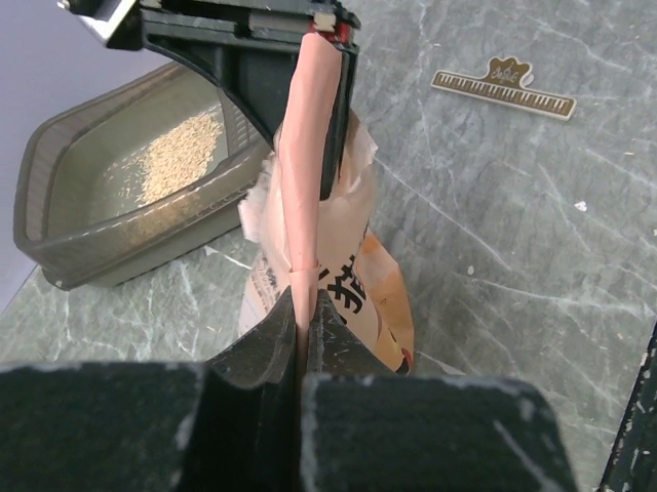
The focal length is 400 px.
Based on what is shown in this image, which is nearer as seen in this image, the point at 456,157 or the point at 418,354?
the point at 418,354

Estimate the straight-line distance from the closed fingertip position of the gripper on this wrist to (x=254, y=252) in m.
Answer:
0.313

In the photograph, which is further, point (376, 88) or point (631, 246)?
point (376, 88)

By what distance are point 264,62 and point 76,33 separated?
1.770ft

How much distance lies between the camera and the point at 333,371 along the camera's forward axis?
0.245 feet

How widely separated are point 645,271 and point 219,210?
37.5 centimetres

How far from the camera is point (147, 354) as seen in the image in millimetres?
451

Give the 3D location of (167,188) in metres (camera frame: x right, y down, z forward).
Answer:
(-0.216, -0.082, 0.543)

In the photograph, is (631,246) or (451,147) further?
(451,147)

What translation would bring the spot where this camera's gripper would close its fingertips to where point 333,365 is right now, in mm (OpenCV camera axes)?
(7, 5, -71)

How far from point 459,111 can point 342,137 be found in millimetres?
275

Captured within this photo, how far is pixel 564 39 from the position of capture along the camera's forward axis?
0.413 meters

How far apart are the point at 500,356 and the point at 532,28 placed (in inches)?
14.09

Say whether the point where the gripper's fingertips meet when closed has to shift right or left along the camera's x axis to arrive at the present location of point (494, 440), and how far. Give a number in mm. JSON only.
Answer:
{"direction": "right", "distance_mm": 19}

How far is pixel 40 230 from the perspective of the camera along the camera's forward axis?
0.475m

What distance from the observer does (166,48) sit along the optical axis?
0.640 ft

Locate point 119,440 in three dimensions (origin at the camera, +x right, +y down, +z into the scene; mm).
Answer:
(-16, 15, 31)

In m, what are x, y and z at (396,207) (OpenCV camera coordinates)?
(0.070, -0.042, 0.407)

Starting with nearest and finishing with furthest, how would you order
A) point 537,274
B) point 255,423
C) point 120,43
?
point 255,423 < point 120,43 < point 537,274

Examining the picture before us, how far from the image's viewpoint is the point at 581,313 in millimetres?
307

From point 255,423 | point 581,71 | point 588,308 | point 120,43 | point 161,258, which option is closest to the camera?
point 255,423

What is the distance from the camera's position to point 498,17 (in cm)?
45.9

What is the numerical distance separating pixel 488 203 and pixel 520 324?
4.54 inches

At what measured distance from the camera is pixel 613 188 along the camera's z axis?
0.335 m

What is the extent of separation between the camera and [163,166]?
56.5 cm

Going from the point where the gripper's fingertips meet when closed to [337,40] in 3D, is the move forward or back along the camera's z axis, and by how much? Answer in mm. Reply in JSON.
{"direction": "forward", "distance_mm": 37}

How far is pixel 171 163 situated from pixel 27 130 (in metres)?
0.210
